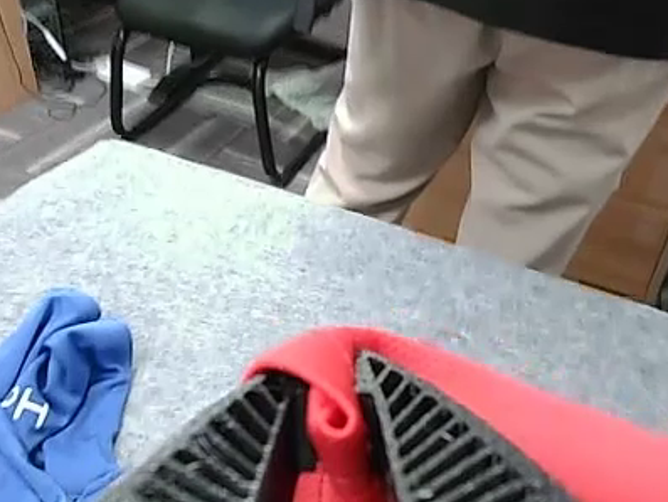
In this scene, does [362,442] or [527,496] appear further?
[362,442]

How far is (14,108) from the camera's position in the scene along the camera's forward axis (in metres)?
2.162

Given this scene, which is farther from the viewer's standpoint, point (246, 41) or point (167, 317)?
point (246, 41)

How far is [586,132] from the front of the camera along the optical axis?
28.78 inches

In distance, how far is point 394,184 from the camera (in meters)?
0.907

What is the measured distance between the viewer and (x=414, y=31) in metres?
0.732

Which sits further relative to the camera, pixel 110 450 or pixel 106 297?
pixel 106 297

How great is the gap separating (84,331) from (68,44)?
2.191m

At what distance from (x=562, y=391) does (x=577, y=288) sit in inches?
4.21

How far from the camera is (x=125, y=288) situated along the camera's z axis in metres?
0.609

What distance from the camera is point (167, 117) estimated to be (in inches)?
83.79

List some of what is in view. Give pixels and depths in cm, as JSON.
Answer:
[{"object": "blue shirt", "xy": [5, 443], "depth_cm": 44.8}]

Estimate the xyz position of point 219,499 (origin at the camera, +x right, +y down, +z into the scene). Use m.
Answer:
(-0.014, 0.030, 0.095)

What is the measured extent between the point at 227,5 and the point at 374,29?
1.064 m

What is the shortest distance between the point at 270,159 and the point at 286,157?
122 millimetres

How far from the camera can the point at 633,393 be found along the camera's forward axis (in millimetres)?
516

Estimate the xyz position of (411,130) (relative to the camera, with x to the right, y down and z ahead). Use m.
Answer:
(0.085, -0.132, 0.831)

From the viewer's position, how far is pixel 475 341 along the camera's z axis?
0.558m
